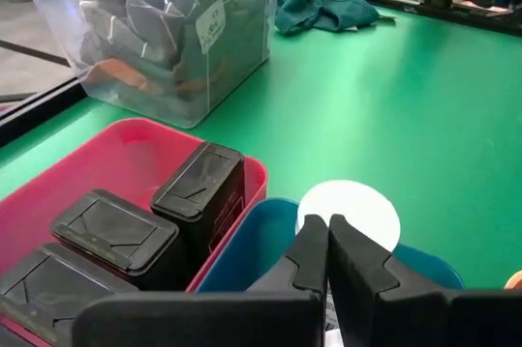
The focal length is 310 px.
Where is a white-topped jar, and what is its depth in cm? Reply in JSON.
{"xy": [355, 209], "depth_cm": 13.2}
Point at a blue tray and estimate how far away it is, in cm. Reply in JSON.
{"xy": [236, 253], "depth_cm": 18.2}
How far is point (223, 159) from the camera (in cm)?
19.3
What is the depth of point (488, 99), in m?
0.439
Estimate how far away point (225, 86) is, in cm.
37.2
